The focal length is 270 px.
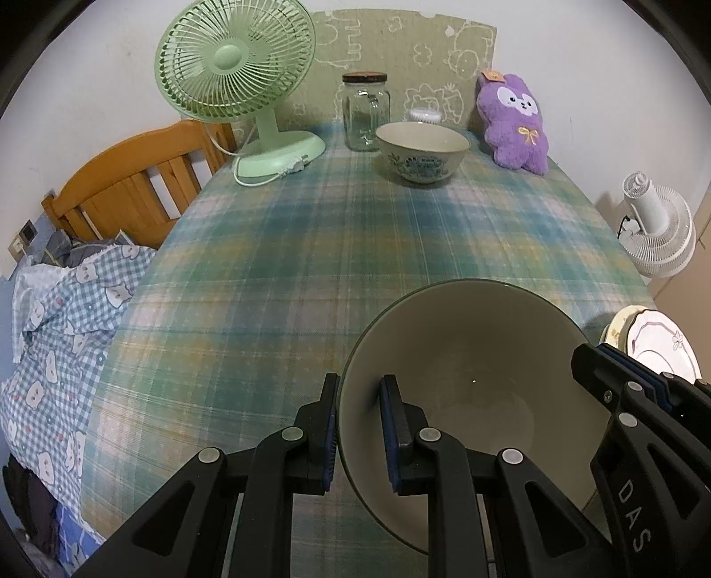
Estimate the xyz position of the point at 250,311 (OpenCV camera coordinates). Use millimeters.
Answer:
(-97, 1, 231)

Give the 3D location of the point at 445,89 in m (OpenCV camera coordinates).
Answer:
(0.174, -0.444, 0.395)

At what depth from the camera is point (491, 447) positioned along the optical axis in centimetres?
12.9

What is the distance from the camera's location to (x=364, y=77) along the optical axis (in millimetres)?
299

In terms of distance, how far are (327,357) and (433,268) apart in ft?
0.423

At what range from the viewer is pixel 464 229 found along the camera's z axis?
0.284 metres

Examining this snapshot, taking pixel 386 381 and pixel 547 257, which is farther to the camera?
pixel 547 257

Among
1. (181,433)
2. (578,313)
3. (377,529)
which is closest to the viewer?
(377,529)

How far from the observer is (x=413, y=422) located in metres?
0.088

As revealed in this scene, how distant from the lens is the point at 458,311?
13.3cm

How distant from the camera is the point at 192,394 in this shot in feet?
0.612

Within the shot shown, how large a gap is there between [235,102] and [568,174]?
29.79 inches

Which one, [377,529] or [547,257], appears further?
[547,257]

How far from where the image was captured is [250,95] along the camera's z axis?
247 mm

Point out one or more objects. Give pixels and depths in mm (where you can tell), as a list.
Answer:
- fan [235,66]
- grey bowl [467,355]: 138 mm
- table [310,248]: 273 mm

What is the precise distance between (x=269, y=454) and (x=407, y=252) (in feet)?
0.760

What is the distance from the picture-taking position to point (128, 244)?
0.639 meters

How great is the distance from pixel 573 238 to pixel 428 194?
214mm
